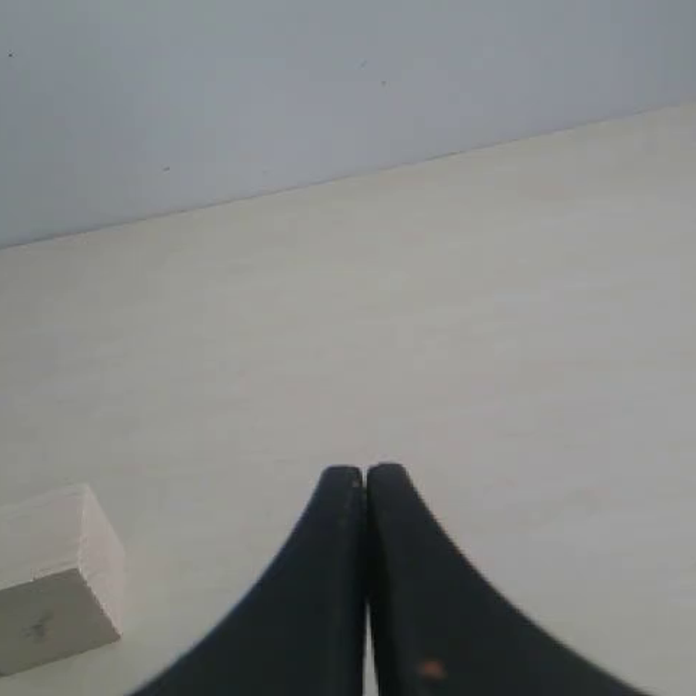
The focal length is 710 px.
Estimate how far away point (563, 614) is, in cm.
28.2
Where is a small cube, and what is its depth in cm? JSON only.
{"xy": [44, 577], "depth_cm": 27.9}
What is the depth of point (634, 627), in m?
0.273
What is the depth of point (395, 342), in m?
0.447
